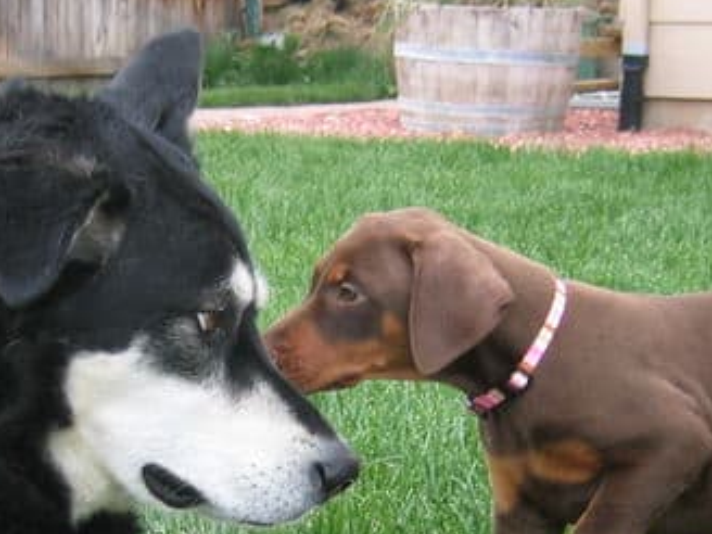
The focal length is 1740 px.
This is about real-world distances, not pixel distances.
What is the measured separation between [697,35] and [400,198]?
3.87 m

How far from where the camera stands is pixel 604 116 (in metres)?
11.4

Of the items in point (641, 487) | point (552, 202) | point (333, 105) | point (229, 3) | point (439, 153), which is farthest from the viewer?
point (229, 3)

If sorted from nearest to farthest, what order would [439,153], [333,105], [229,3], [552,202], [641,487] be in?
[641,487] → [552,202] → [439,153] → [333,105] → [229,3]

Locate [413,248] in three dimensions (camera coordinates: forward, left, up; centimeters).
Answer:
(279, -9, 3)

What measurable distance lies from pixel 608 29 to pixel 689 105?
4.63 ft

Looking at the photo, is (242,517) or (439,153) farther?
(439,153)

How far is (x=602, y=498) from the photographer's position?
2607 millimetres

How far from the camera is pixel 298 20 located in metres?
16.0

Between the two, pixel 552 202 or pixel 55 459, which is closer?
pixel 55 459

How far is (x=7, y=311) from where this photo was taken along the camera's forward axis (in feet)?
8.44

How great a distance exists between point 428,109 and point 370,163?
1945mm

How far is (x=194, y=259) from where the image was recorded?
271 centimetres

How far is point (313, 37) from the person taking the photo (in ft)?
51.7

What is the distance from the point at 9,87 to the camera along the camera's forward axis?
2.81 meters

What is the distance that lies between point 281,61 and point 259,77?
0.25m

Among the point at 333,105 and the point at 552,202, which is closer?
the point at 552,202

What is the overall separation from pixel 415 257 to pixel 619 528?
0.53 metres

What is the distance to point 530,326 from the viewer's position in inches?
107

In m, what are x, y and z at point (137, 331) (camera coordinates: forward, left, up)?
(2.65, 0.33, -0.10)

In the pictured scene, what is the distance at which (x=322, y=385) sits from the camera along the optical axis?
2.85 meters

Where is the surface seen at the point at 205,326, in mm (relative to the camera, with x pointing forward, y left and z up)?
(2733, 237, -94)

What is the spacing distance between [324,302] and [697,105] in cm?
809
